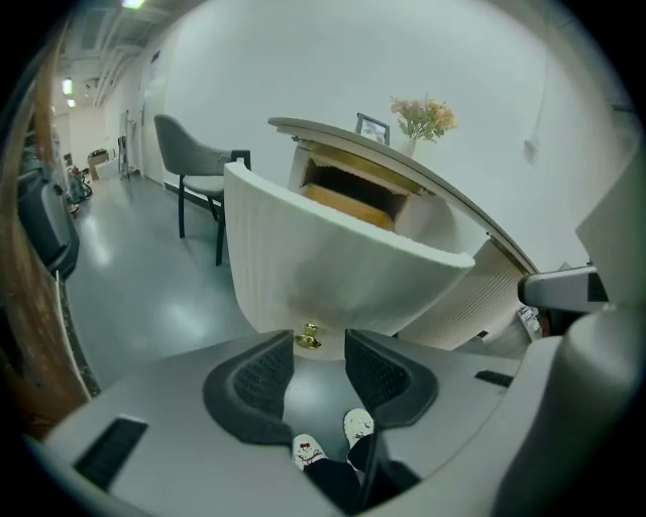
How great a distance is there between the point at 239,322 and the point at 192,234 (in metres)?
0.871

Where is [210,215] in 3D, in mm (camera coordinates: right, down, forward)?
(-1069, -385, 1242)

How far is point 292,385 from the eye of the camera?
517 millimetres

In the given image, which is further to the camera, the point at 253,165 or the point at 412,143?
the point at 253,165

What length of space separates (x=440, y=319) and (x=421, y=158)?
79.4 centimetres

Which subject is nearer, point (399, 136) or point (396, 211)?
point (396, 211)

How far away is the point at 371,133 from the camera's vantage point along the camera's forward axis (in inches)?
15.85

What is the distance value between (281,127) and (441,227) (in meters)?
0.885

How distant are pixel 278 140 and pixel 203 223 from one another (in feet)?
3.130

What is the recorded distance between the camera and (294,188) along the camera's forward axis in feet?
1.242

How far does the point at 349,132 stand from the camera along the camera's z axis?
18.0 cm

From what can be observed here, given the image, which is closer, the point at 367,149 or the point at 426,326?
the point at 367,149

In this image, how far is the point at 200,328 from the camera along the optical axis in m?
0.565

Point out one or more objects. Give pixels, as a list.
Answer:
- small gold knob [309,339]

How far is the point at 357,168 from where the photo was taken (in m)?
0.291

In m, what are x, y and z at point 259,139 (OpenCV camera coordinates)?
(-0.404, -0.749, 0.804)

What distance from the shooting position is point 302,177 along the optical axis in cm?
35.0

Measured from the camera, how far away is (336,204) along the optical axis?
0.399 meters
